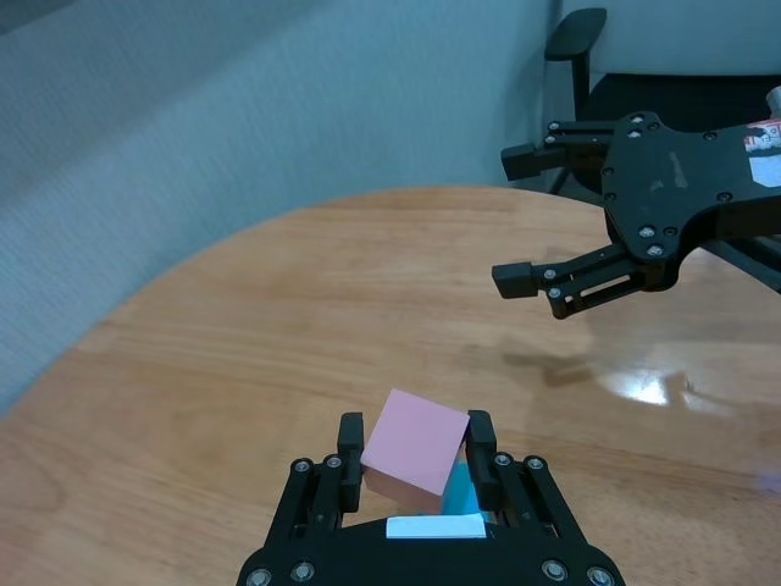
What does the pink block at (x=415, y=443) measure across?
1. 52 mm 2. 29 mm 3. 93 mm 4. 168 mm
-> 2
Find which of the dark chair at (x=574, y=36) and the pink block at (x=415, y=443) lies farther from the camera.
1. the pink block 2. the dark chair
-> 2
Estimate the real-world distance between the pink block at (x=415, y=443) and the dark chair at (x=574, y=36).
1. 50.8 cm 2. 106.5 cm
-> 2
